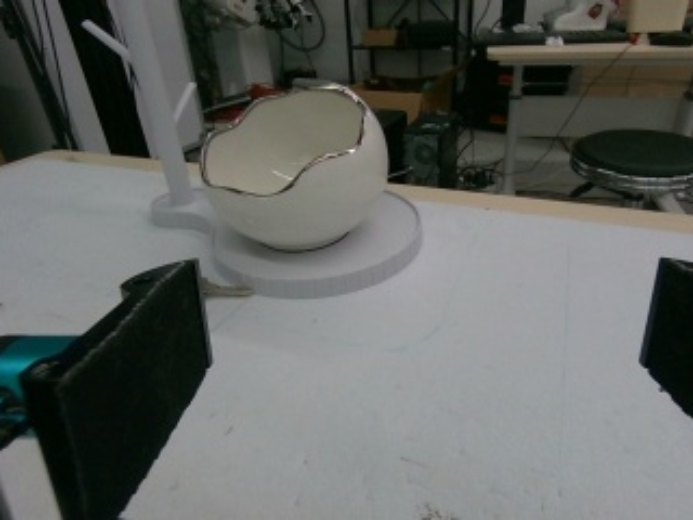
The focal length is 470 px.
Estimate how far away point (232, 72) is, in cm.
247.5
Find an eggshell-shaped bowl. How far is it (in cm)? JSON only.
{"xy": [299, 141], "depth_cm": 38.5}
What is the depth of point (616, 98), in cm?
201.4
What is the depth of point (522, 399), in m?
0.236
